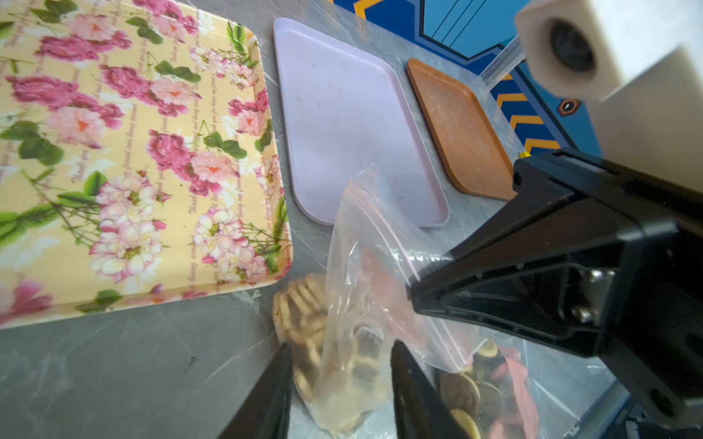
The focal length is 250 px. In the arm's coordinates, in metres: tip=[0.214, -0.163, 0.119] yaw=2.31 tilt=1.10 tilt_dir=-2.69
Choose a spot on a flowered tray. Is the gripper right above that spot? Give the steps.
Flowered tray: pixel (142, 215)
Where the gripper would land: (271, 366)
Offset right in the picture: about -0.104 m
Offset up in the picture: about 0.084 m
Picture right, in the arm's axes = (cos(yaw), sin(yaw)) = (cos(2.31), sin(2.31)) = (-0.674, 0.739)
Picture up, in the arm's axes = (-sin(yaw), cos(yaw)) = (-0.739, -0.674)
Move = offset right * picture right + offset up * picture up = -0.104 * (-0.674, 0.739) + 0.084 * (-0.739, -0.674) = (0.008, -0.133) m
New position = tip + move = (0.214, -0.163) + (0.008, -0.133) = (0.222, -0.296) m
Length of the move = sqrt(0.008^2 + (-0.133)^2) = 0.133 m
Lined up (within 0.02 m)? 0.133 >= 0.02, so no
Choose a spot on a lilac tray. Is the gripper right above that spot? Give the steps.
Lilac tray: pixel (350, 122)
Where the gripper would land: (271, 366)
Offset right in the picture: about 0.063 m
Offset up in the picture: about 0.270 m
Picture right, in the arm's axes = (cos(yaw), sin(yaw)) = (cos(2.31), sin(2.31)) = (-0.674, 0.739)
Picture up, in the arm's axes = (-sin(yaw), cos(yaw)) = (-0.739, -0.674)
Move = offset right * picture right + offset up * picture up = 0.063 * (-0.674, 0.739) + 0.270 * (-0.739, -0.674) = (-0.242, -0.135) m
New position = tip + move = (0.214, -0.163) + (-0.242, -0.135) = (-0.028, -0.298) m
Length of the move = sqrt((-0.242)^2 + (-0.135)^2) = 0.277 m
Lined up (within 0.02 m)? 0.277 >= 0.02, so no
